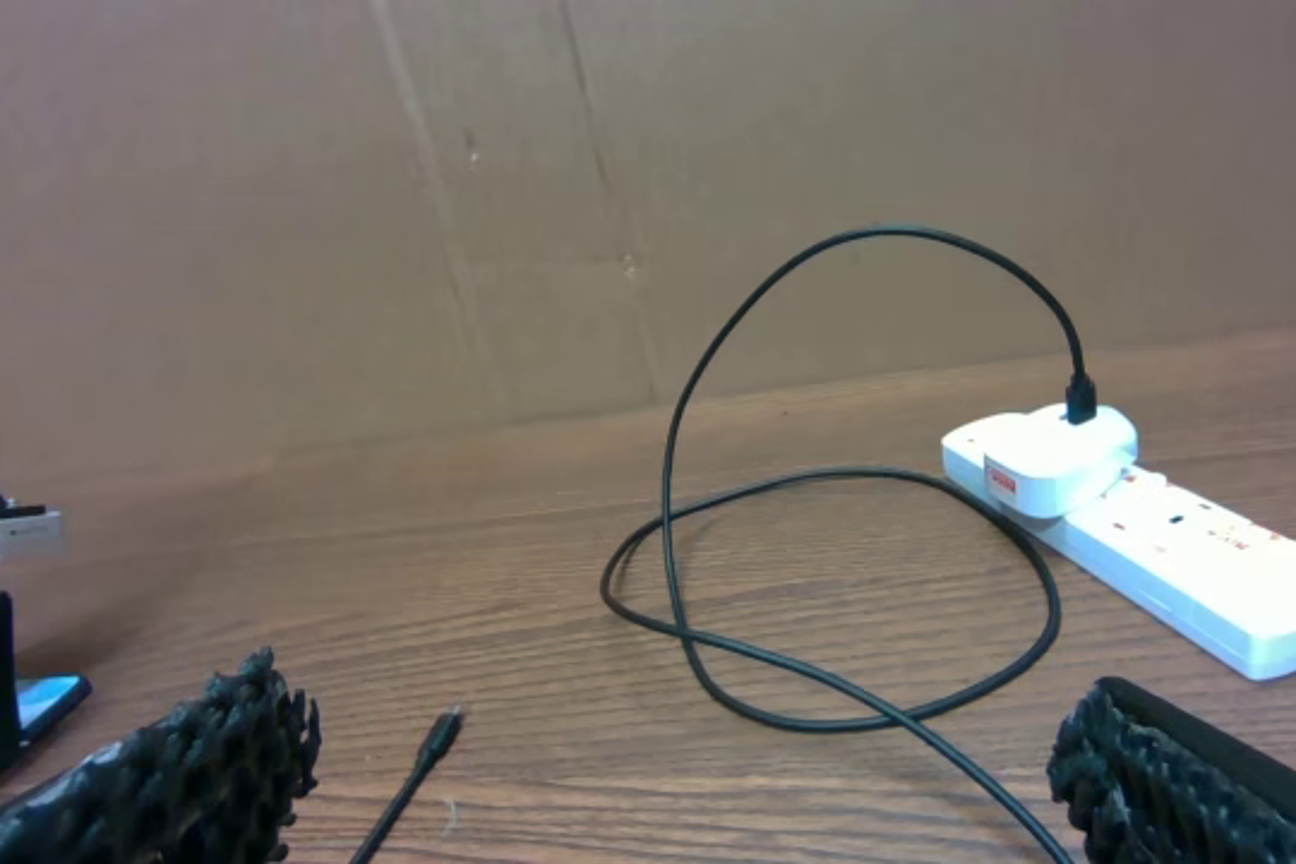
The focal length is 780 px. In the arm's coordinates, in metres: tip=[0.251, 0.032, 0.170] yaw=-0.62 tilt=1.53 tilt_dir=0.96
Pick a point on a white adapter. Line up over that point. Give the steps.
White adapter: at (1225, 579)
Where the gripper would land: below the picture
Offset right in the picture ≈ 0.182 m
Offset up in the picture ≈ 0.188 m
Picture right, in the arm's axes = (cos(yaw), sin(yaw)) = (cos(-0.62), sin(-0.62)) = (0.814, -0.581)
Picture up, in the arm's axes = (-sin(yaw), cos(yaw)) = (0.581, 0.814)
Move = offset right × picture right + offset up × picture up = 0.182 × (0.814, -0.581) + 0.188 × (0.581, 0.814) = (0.257, 0.047) m
Target = tip + move = (0.251, 0.032) + (0.257, 0.047) = (0.508, 0.079) m
Distance to move = √(0.257² + 0.047²) = 0.261 m
Already lined up (within 0.02 m)? 0.261 ≥ 0.02, so no
